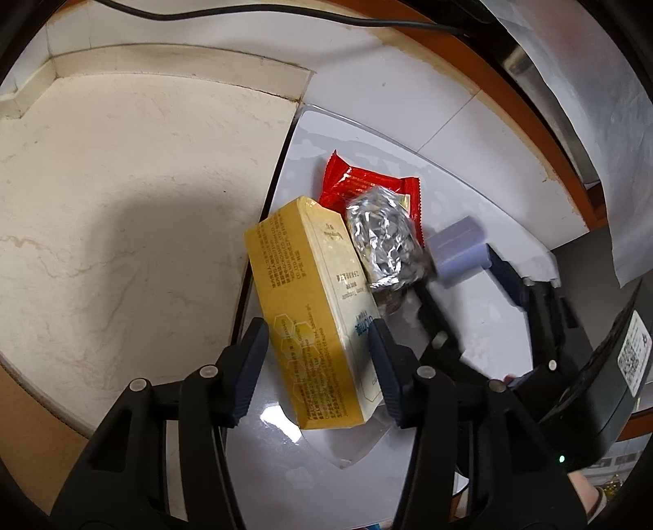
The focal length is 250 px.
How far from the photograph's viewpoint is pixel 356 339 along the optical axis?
0.376 feet

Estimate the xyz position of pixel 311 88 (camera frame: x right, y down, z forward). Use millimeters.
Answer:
(-10, -181, 222)

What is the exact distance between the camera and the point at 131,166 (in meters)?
0.134

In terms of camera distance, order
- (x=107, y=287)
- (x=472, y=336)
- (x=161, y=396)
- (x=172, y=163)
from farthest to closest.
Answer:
(x=472, y=336) → (x=172, y=163) → (x=107, y=287) → (x=161, y=396)

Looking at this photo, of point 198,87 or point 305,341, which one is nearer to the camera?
point 305,341

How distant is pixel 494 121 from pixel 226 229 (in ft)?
0.958

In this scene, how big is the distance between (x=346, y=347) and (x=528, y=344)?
13.32 inches

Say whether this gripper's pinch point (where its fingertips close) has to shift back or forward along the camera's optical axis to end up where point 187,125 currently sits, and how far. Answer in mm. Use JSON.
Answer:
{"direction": "forward", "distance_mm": 30}

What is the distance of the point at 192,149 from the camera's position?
156 mm

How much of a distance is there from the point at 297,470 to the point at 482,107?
0.359 metres

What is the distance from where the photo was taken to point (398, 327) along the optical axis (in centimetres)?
17.5

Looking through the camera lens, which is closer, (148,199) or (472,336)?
(148,199)

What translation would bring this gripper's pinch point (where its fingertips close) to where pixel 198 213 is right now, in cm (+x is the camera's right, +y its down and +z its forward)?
(-7.8, -6.4, 1.4)

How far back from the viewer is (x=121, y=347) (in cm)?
10.2

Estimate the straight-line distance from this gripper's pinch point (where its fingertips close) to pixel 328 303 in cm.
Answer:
2.6

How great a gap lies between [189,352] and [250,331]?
0.047 meters

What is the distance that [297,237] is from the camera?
0.118m

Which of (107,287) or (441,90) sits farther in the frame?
(441,90)

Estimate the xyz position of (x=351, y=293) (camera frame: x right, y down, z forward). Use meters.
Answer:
(0.015, 0.017, 0.125)

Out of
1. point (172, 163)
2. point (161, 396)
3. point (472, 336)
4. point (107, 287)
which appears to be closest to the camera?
point (161, 396)

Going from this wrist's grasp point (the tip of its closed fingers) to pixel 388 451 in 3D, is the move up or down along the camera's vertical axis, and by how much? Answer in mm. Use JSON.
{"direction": "down", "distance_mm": 108}

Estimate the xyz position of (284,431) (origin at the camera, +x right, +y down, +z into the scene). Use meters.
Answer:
(-0.022, 0.104, 0.124)

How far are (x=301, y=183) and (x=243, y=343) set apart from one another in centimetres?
13.3

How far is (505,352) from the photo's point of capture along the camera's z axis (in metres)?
0.229

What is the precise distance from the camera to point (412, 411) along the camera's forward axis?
6.5cm

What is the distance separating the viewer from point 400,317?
0.179m

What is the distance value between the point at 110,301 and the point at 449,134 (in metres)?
0.349
